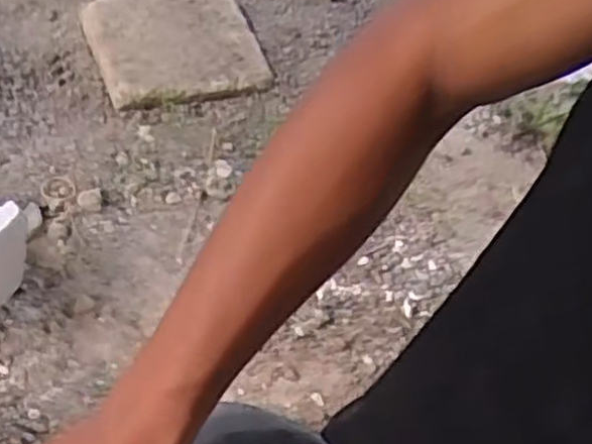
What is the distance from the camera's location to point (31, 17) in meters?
1.00

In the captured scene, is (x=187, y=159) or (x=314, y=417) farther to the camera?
(x=187, y=159)

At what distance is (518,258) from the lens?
0.33 m

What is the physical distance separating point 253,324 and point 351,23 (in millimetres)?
802

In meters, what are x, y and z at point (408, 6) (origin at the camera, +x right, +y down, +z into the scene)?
(0.052, -0.104, 0.390)

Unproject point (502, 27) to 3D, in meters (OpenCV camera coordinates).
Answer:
(0.080, -0.077, 0.328)

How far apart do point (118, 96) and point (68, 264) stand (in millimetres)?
237

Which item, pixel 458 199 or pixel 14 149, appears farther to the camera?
pixel 458 199

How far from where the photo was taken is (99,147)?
82.3 cm

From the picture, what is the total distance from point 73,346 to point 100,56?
39.2 centimetres

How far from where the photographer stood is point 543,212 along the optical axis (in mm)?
323

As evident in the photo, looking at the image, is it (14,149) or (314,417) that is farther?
(14,149)

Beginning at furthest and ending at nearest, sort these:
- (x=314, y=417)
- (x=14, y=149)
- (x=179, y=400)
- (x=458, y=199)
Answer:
(x=458, y=199) > (x=14, y=149) > (x=314, y=417) > (x=179, y=400)

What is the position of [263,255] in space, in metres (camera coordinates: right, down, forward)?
(-0.018, 0.017, 0.382)

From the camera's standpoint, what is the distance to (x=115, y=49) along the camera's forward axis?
898 mm

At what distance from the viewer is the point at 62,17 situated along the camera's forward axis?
98.4 cm

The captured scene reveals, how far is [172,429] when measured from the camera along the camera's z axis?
0.38 metres

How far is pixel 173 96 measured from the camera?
34.90 inches

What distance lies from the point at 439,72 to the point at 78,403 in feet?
1.39

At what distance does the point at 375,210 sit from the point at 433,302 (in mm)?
395

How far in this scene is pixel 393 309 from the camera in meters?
0.77

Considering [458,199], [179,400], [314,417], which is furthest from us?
[458,199]

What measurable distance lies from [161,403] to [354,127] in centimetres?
16.7
